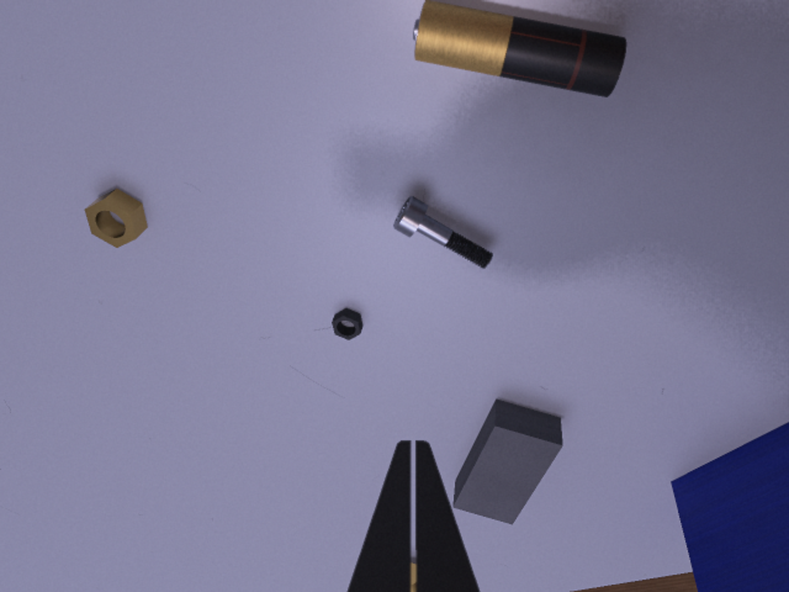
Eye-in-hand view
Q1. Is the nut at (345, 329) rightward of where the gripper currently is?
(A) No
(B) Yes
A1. A

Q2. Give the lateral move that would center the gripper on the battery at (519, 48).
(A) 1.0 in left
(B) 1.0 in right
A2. B

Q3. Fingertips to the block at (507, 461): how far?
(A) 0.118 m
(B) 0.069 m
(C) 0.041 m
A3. A

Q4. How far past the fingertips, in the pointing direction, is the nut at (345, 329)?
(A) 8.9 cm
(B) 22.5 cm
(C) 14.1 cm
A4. A

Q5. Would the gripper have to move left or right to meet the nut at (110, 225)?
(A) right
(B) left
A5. B

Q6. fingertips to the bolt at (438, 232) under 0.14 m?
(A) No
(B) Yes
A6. B

